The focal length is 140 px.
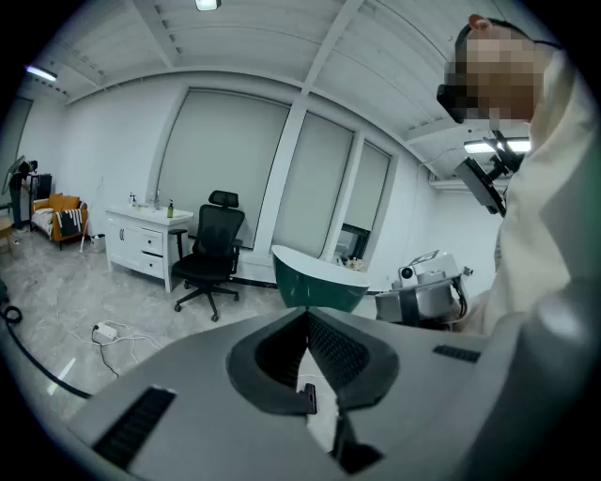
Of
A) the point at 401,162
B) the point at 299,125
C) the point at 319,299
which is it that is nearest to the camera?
the point at 319,299

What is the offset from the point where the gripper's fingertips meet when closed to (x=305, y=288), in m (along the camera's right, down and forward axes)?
(0.014, 0.417, 1.202)

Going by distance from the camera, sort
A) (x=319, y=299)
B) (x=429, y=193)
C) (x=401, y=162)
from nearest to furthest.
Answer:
1. (x=319, y=299)
2. (x=401, y=162)
3. (x=429, y=193)

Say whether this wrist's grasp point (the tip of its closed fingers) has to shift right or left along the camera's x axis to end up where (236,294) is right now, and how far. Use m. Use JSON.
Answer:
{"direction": "left", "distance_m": 0.773}

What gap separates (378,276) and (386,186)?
5.515ft

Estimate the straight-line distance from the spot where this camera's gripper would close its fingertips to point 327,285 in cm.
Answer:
128.4

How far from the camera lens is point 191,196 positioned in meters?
1.560

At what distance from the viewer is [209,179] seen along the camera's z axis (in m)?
1.585

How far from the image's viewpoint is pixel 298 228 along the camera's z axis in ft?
6.656

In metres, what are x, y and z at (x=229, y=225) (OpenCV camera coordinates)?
(-0.843, -0.157, 1.516)

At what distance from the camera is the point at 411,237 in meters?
2.515

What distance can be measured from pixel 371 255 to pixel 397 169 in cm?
159.8

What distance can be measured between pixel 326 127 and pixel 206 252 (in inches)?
91.22

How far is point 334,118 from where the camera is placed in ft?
5.530

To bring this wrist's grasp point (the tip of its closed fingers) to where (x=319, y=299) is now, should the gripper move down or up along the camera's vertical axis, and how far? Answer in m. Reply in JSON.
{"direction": "down", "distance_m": 0.548}

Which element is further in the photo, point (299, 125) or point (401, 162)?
point (401, 162)

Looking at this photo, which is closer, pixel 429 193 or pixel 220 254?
pixel 220 254

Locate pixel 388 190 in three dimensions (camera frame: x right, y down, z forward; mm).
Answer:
(1490, -869, 2211)

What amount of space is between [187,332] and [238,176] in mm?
1801

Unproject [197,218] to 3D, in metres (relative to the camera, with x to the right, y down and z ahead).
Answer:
(-1.422, -0.286, 1.647)

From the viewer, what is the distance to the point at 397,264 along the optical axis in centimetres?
256.0

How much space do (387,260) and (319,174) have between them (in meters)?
1.975

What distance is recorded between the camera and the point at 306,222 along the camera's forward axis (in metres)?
2.036

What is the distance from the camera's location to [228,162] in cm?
160.1

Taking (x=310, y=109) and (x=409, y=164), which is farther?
(x=409, y=164)

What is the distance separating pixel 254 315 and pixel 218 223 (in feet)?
3.560

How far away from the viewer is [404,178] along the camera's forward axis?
2164mm
